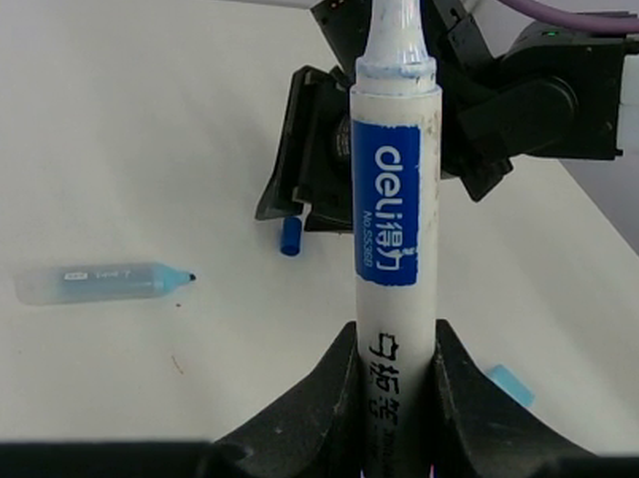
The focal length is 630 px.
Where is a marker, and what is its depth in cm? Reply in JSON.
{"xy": [395, 96], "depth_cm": 9.5}
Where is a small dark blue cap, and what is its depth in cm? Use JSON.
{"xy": [285, 245], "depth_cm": 48.5}
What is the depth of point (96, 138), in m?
0.473
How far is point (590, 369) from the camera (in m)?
0.589
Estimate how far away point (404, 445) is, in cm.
12.2
